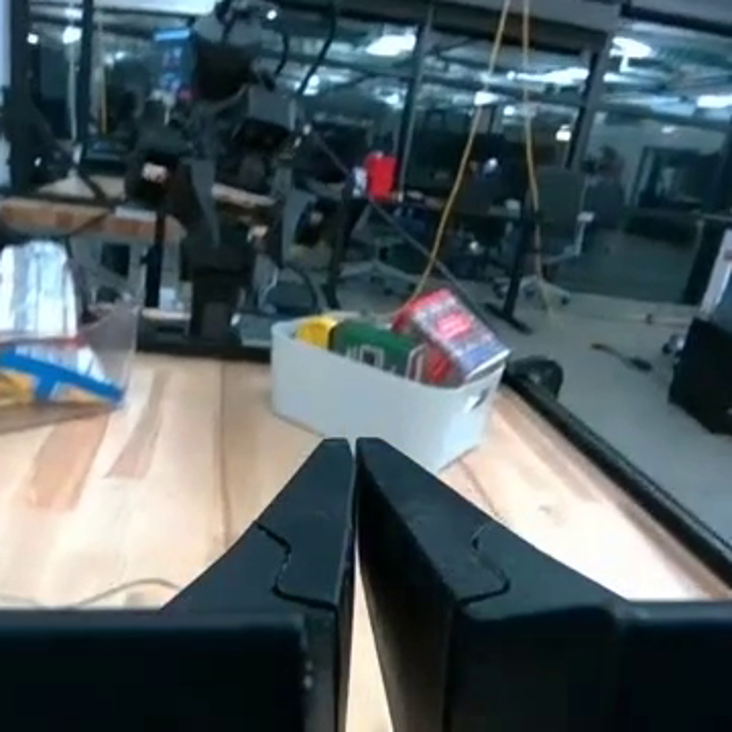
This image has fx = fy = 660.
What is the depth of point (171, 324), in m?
0.803
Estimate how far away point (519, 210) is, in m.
4.577
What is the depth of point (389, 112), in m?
4.445
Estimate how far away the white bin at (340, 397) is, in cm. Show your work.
Physical span ~ 19.8 cm
Edge pixels: (272, 376), (485, 422)
Apparent span = sqrt((485 - 272)**2 + (422 - 376)**2) = 218 px
Distance = focal length * physical span / apparent span = 660 * 19.8 / 218 = 59.9 cm
